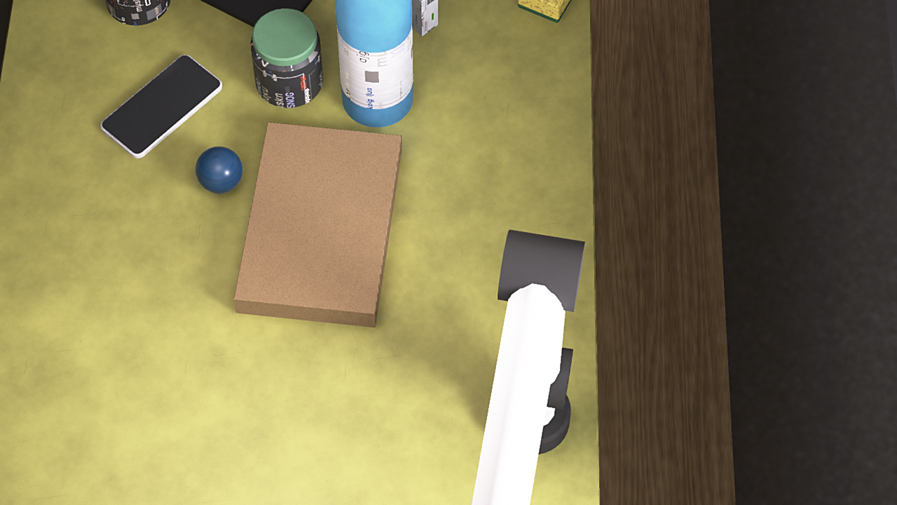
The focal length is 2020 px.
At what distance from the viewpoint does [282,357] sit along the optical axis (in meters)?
2.312

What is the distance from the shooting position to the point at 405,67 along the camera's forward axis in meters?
2.394

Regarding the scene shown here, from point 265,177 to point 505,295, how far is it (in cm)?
61.9

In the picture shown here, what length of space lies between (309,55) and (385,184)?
18.2 centimetres

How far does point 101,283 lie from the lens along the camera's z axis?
92.86 inches

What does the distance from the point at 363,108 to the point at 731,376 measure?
955mm

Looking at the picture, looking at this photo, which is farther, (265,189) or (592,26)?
(592,26)

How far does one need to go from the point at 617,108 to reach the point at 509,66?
0.923 m

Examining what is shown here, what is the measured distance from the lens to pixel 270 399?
2.285 metres

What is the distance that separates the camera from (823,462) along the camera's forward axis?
2.336 metres

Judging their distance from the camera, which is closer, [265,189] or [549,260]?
[549,260]

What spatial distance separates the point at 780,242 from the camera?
105.81 inches

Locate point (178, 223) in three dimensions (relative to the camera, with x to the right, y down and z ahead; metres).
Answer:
(-0.321, -0.035, 2.401)

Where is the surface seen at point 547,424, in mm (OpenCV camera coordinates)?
(110, 190, 2233)

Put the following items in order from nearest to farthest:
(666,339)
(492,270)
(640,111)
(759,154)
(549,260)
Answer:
(549,260), (492,270), (759,154), (666,339), (640,111)

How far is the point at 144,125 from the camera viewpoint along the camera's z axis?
246.0 centimetres

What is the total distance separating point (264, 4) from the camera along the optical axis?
8.362 feet
